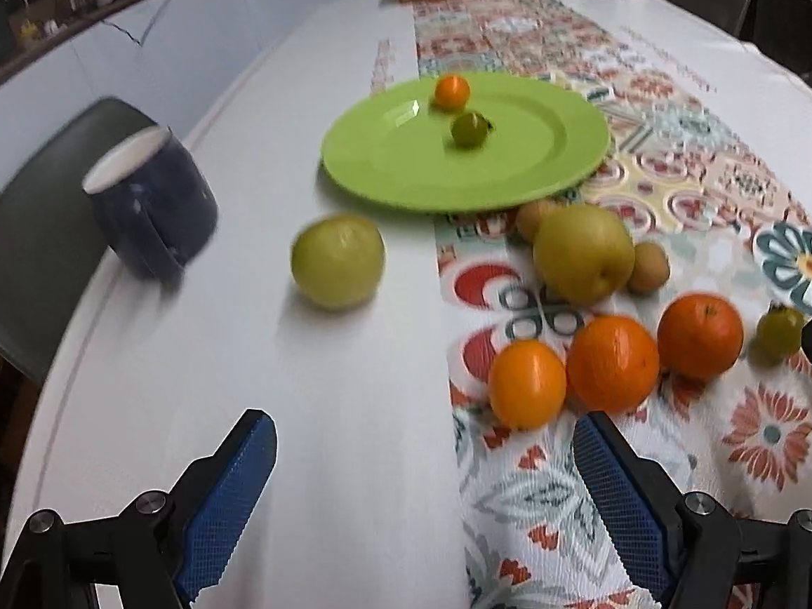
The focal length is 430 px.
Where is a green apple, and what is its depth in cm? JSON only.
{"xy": [583, 245], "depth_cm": 18.1}
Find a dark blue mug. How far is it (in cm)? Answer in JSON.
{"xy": [150, 198], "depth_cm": 23.4}
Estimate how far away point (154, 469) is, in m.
0.179
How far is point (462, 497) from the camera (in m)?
0.159
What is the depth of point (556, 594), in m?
0.126
